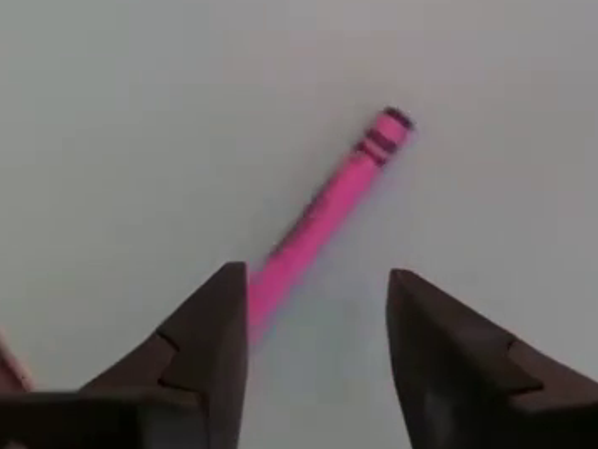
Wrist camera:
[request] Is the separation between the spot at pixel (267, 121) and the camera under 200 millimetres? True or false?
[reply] True
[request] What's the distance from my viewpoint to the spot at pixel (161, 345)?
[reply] Around 70 millimetres
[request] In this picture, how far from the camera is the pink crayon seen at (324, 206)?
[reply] Around 131 millimetres
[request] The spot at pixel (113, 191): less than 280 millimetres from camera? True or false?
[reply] True
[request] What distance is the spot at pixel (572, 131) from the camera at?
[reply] Around 136 millimetres
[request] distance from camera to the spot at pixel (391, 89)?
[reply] Around 131 millimetres
